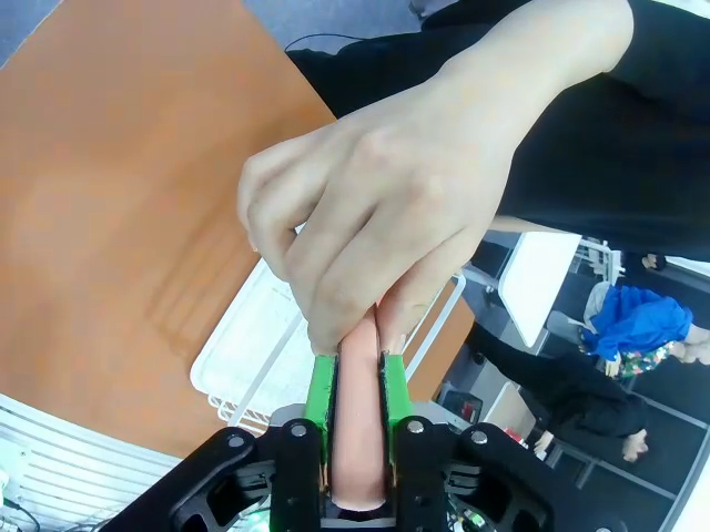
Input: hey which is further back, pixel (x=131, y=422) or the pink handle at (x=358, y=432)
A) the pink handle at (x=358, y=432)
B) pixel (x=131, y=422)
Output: B)
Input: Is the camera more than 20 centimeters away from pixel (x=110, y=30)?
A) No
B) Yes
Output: B)
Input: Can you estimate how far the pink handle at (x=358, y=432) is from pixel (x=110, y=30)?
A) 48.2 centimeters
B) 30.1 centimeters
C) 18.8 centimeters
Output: A)
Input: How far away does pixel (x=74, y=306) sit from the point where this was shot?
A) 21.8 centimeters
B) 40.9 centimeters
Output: B)
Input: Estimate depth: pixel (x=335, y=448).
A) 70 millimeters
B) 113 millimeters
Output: B)
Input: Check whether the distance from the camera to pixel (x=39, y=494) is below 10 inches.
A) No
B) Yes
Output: A)
